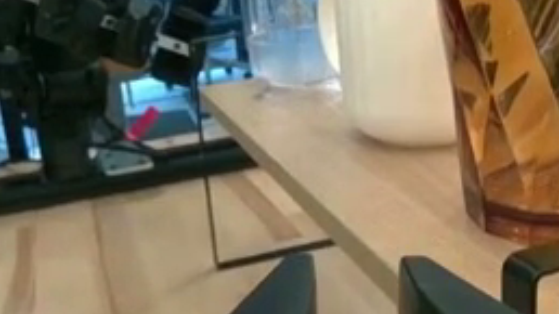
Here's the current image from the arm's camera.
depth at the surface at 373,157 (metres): 0.320
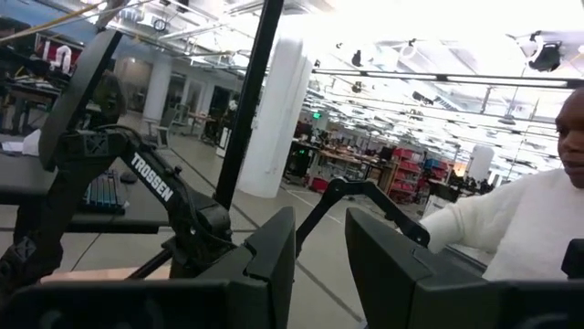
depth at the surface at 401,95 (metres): 5.694
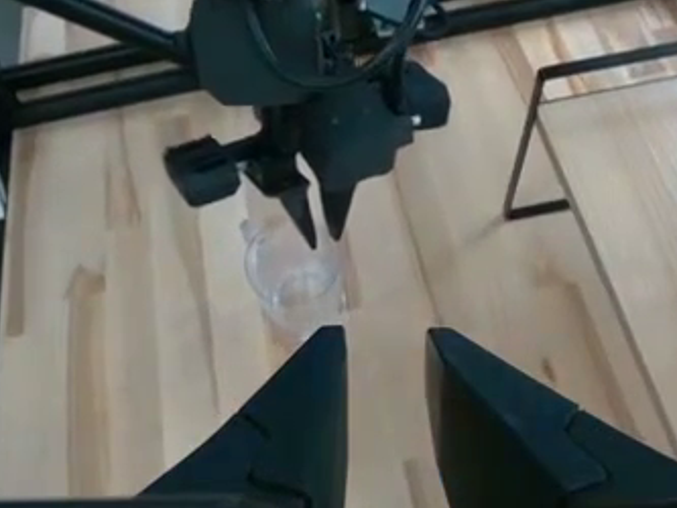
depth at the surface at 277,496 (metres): 0.057
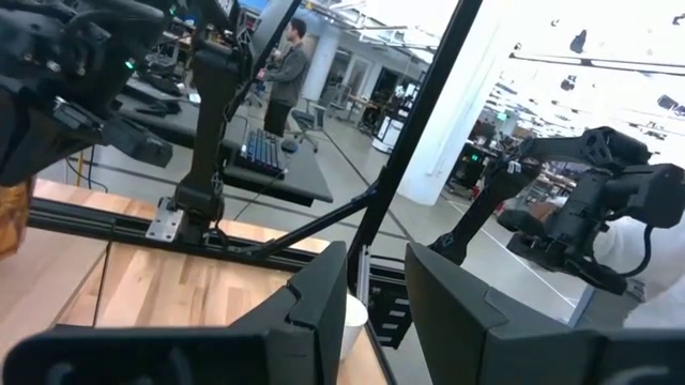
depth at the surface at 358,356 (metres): 0.633
